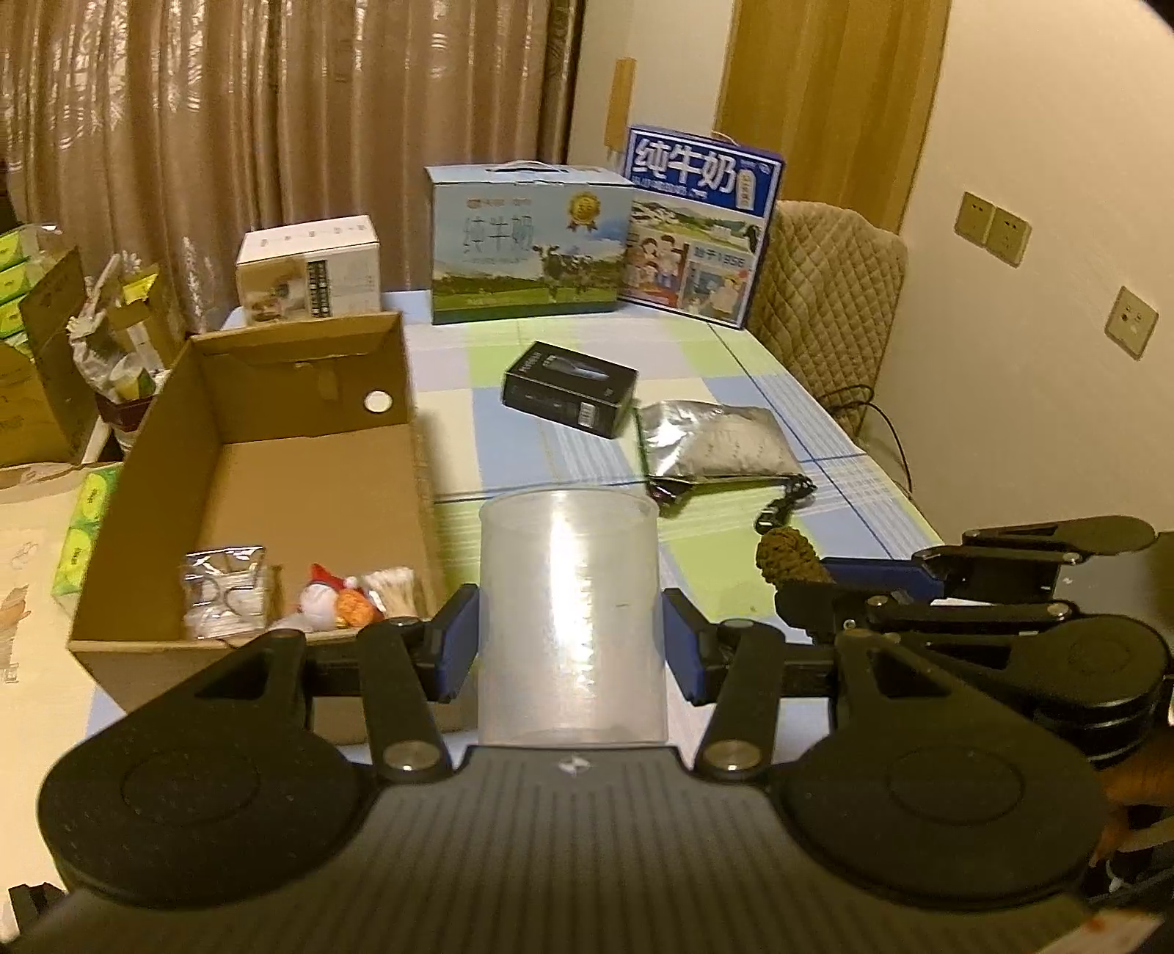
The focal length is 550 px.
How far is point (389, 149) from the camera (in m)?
1.332
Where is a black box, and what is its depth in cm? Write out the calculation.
Position in the image: (585, 392)
Edge pixels: (509, 368), (628, 406)
Size in the image = √((628 − 509)² + (406 − 368)²) = 125 px
Physical size ≈ 13.3 cm
Distance from the camera = focal length × physical size ÷ size in the image = 550 × 13.3 ÷ 125 = 58.5 cm
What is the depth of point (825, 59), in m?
0.679
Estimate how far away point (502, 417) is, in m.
0.586
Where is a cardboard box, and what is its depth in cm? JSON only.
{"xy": [523, 236], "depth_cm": 68.4}
